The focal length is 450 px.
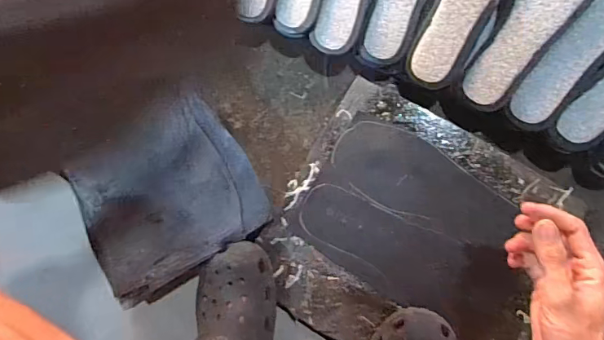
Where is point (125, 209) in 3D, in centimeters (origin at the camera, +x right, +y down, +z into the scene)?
(-21.6, 4.7, 56.5)

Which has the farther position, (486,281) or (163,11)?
(163,11)

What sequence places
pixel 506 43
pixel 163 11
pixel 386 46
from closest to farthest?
pixel 506 43
pixel 386 46
pixel 163 11

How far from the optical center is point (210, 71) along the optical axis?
25.63 inches

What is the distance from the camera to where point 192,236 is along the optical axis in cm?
56.3

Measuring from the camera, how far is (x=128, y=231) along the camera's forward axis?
563mm

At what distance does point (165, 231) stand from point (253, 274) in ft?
0.39

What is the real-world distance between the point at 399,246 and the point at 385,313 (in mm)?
83

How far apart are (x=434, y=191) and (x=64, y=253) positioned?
50.5cm

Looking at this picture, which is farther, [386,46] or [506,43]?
[386,46]

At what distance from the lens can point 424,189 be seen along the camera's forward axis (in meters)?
0.56

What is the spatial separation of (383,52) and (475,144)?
0.540 ft

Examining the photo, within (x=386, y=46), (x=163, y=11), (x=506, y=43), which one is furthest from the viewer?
(x=163, y=11)

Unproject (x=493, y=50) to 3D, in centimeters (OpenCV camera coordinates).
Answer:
(22.9, -14.2, 52.6)

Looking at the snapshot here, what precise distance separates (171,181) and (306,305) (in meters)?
0.23

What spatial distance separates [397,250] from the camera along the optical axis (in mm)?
554

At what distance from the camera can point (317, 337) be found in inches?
23.06

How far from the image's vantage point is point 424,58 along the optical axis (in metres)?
0.55

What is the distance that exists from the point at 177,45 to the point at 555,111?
508 millimetres

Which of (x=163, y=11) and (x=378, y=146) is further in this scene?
(x=163, y=11)

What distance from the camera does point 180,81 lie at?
2.141 ft

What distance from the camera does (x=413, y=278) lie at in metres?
0.55

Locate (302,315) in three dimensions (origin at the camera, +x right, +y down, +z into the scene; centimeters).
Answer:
(0.2, 18.1, 57.4)
